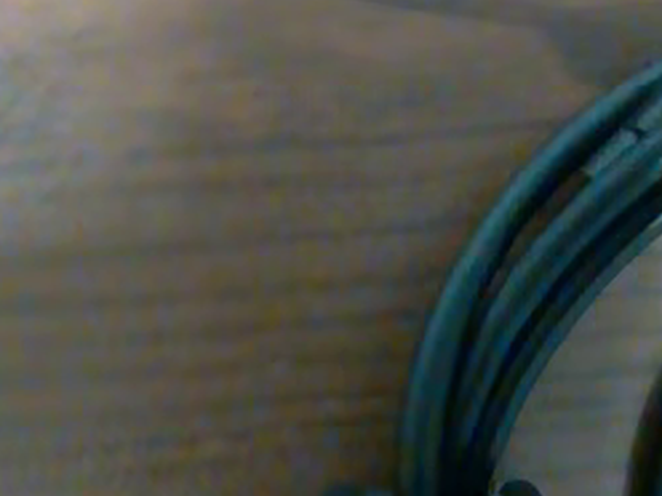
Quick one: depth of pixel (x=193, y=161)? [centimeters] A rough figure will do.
10 centimeters
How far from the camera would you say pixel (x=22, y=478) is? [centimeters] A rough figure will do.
10 centimeters
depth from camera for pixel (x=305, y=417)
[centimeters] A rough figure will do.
10 centimeters
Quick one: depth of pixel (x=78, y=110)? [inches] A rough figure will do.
4 inches
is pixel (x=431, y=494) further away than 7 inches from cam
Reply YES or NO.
NO
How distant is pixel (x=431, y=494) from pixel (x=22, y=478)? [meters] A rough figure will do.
0.04 meters
